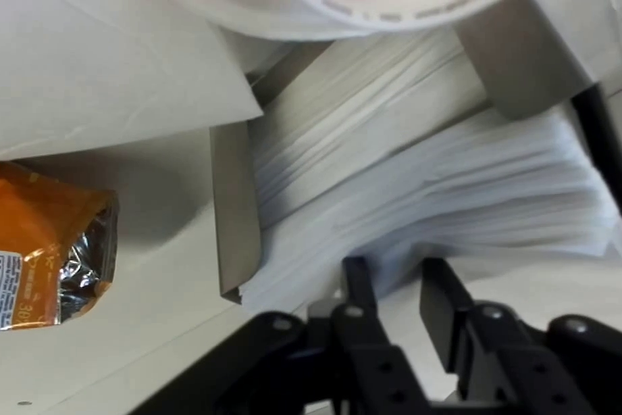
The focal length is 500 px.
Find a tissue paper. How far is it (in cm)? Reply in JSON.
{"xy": [356, 209], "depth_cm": 16.6}
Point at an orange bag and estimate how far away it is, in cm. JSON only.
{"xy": [6, 230], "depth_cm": 22.4}
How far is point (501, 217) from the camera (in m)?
0.144
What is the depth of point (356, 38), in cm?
21.0
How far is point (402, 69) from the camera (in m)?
0.183
